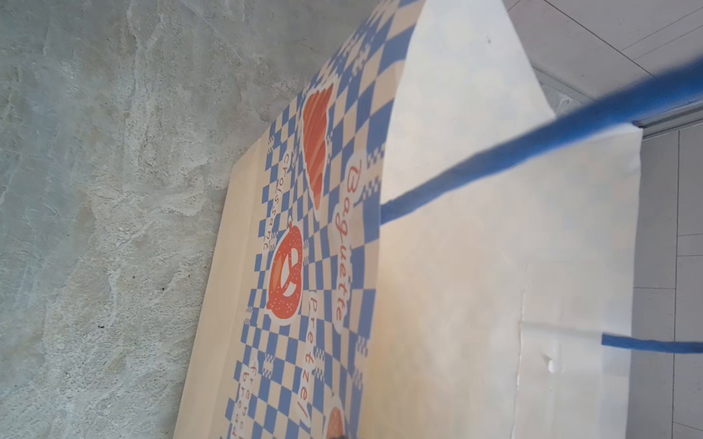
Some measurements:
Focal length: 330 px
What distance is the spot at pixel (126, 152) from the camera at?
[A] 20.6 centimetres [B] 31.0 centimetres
B
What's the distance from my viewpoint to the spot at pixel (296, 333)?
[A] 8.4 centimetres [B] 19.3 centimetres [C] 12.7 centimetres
C
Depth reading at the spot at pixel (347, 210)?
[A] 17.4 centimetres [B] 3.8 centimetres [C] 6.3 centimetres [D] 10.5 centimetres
D
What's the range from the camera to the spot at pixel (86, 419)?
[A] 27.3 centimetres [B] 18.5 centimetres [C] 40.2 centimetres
A
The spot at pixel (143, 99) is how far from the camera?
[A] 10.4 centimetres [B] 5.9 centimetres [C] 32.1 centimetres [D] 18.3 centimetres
C
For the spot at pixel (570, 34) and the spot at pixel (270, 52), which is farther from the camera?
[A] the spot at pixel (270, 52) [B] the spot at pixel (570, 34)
B
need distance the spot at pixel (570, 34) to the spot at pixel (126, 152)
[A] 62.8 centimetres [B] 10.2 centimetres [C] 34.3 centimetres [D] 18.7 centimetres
A
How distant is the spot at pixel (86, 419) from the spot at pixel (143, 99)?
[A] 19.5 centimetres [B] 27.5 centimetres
B
